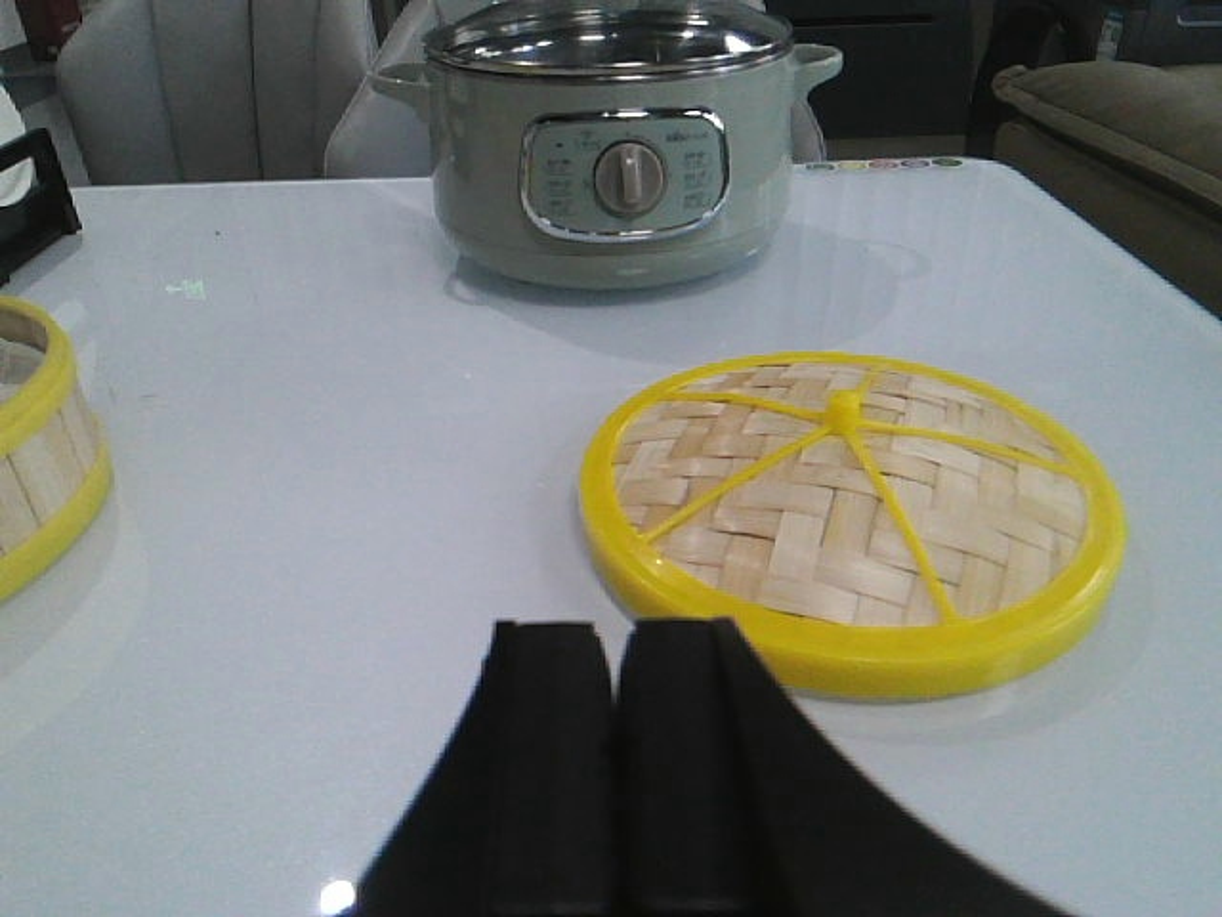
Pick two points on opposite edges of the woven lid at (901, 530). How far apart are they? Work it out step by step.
True span ≈ 20.5 cm
Opposite edges: (580, 498), (1121, 553)
Span in pixels = √((1121 − 580)² + (553 − 498)²) = 544 px
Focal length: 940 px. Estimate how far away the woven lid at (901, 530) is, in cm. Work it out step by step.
Distance = focal length × true span ÷ span in pixels = 940 × 20.5 ÷ 544 = 35.4 cm
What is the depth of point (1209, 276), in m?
1.125
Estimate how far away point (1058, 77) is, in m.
1.496
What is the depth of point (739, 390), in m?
0.438
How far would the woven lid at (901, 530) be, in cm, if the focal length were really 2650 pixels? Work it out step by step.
Distance = focal length × true span ÷ span in pixels = 2650 × 20.5 ÷ 544 = 99.9 cm
